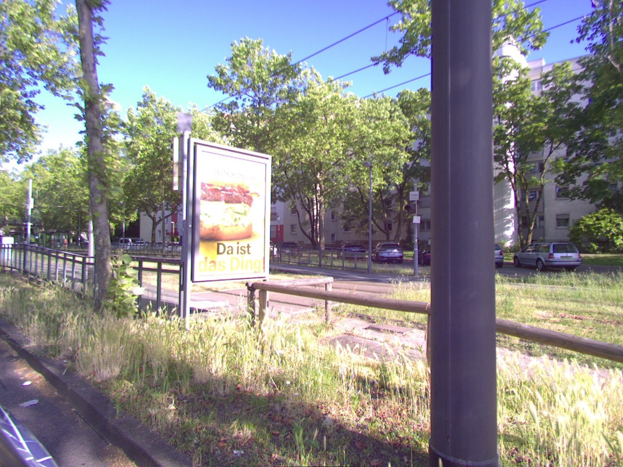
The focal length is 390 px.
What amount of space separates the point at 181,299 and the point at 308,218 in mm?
42609

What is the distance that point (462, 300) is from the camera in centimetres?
854

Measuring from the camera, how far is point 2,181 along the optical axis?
74398mm

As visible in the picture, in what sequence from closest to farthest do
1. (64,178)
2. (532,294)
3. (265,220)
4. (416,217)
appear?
1. (265,220)
2. (532,294)
3. (416,217)
4. (64,178)

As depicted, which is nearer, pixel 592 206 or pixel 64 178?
pixel 592 206

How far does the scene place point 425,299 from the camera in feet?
28.1

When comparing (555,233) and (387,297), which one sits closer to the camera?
(387,297)

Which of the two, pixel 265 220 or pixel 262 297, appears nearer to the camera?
pixel 265 220

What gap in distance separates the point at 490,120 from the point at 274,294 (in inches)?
334

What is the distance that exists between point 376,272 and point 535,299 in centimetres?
820

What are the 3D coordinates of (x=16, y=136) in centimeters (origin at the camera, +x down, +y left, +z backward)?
(-440, 1375, -1843)

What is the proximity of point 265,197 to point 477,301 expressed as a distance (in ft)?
16.5

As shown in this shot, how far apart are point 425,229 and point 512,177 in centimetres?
1435

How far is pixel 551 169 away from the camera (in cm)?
3795

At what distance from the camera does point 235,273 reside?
5.82 m

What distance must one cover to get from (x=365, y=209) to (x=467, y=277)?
100ft

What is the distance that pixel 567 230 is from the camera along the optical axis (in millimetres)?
36940

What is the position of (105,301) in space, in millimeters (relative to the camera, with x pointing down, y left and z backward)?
(1438, 4493, -8591)

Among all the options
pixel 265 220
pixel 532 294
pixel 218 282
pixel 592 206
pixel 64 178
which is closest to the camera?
pixel 218 282

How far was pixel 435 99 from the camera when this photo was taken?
2039mm

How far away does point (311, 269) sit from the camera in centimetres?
1786

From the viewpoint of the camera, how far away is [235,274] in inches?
230

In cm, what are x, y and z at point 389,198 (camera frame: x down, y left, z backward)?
(-399, -913, -4522)
